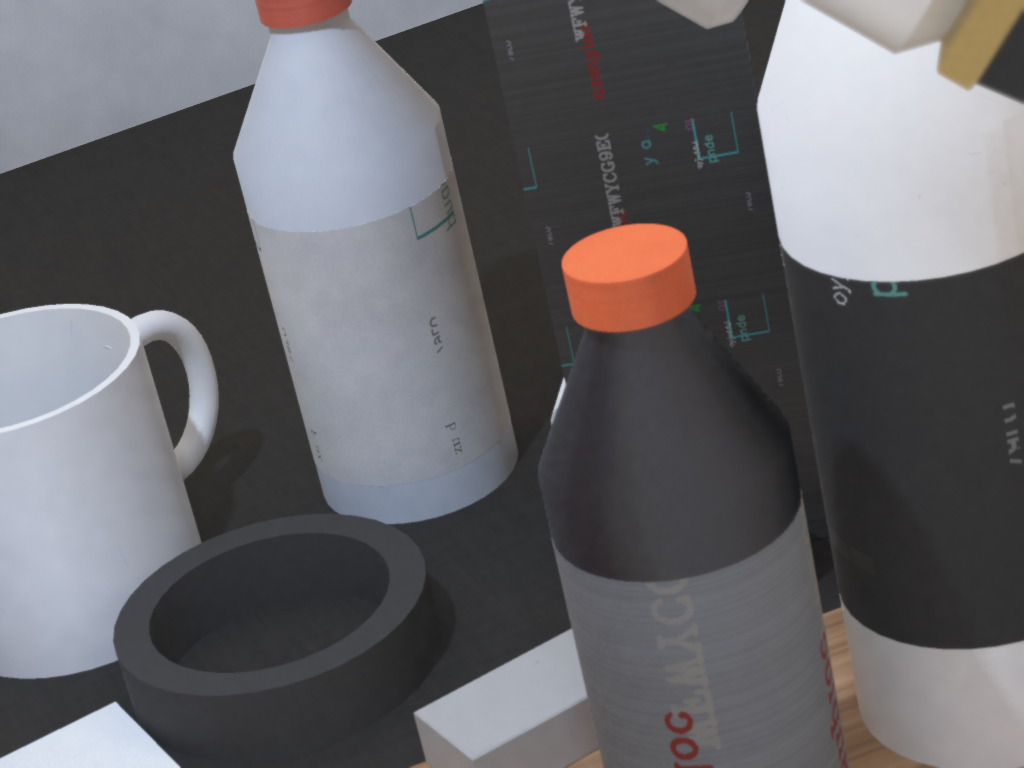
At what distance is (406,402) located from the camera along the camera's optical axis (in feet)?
2.96

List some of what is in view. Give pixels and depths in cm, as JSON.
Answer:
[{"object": "bottle", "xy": [681, 530], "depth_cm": 65.2}]

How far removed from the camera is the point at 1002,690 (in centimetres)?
73.2

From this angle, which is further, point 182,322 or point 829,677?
point 182,322

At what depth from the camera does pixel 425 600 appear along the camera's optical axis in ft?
2.75

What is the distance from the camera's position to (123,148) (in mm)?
1271

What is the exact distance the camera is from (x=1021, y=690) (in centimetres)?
73.2

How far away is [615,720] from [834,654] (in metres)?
0.13

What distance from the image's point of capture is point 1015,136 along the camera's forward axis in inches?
26.13

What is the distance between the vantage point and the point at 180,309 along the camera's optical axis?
1105 mm

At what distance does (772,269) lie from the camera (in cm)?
81.8

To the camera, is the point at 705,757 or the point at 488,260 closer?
the point at 705,757

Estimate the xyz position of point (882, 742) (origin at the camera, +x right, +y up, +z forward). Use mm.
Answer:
(102, -99, 764)

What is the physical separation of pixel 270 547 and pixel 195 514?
78 millimetres

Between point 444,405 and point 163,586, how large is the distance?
0.362 ft

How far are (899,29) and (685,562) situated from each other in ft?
0.87

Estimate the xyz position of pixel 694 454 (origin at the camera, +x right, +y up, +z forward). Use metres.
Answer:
(0.043, -0.017, 0.650)

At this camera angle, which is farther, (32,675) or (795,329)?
(32,675)
